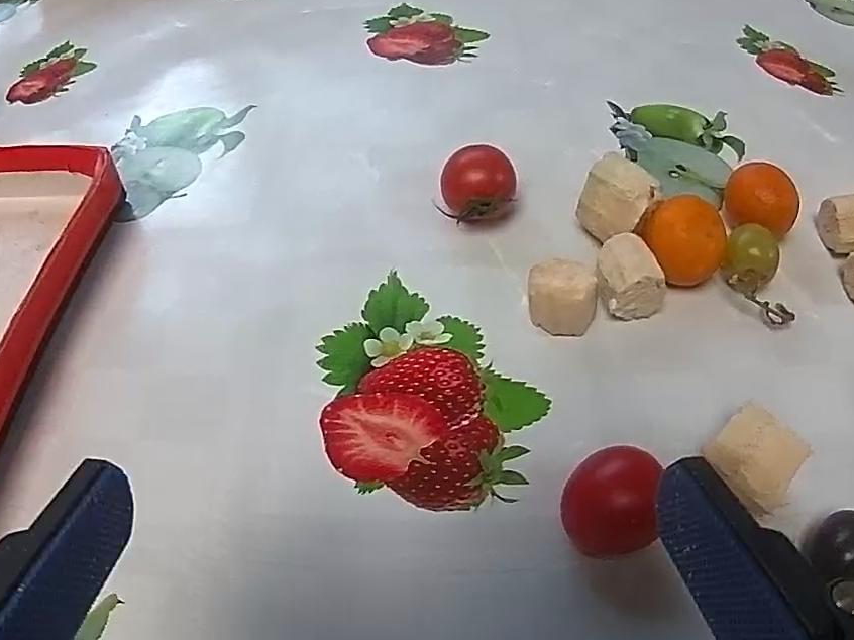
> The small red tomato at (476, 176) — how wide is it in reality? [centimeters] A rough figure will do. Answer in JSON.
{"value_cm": 3}
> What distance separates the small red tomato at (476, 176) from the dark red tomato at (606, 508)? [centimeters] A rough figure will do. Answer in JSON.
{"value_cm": 14}
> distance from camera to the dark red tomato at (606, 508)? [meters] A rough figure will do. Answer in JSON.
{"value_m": 0.15}
